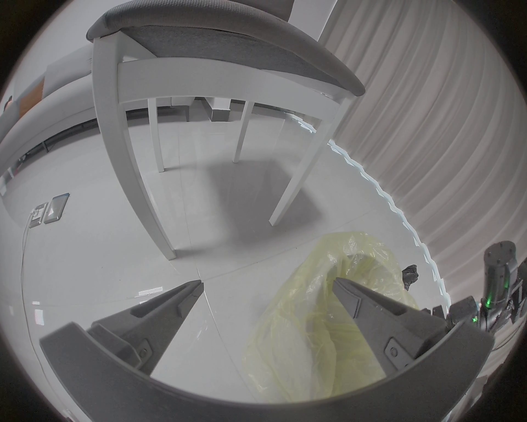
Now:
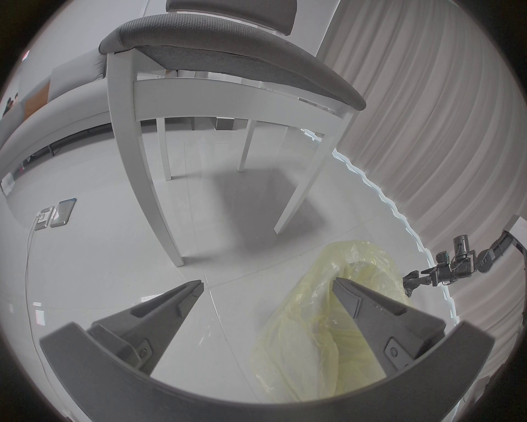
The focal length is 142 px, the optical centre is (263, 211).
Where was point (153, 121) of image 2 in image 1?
[145, 112]
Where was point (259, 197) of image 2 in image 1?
[254, 188]
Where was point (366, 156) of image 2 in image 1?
[364, 149]
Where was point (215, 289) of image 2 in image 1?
[208, 282]
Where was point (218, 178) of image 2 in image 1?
[213, 169]
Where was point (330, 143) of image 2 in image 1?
[327, 130]
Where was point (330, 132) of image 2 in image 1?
[327, 118]
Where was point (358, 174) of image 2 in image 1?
[355, 167]
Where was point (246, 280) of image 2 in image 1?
[240, 273]
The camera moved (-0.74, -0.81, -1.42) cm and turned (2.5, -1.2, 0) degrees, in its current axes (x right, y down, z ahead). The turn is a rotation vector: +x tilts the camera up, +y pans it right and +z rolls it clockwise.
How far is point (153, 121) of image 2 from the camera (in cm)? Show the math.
Match in image 1: (145, 112)
Lens distortion: too large to triangulate
Depth by eye ≈ 85.7 cm
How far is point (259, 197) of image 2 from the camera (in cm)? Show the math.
Match in image 1: (254, 188)
Lens distortion: small
Corrected for the turn = (254, 188) rotated by (-2.5, 1.2, 0) degrees = (257, 194)
Shift in y = 194 − 197 = -3 px, too small to triangulate
Depth by eye ≈ 59.8 cm
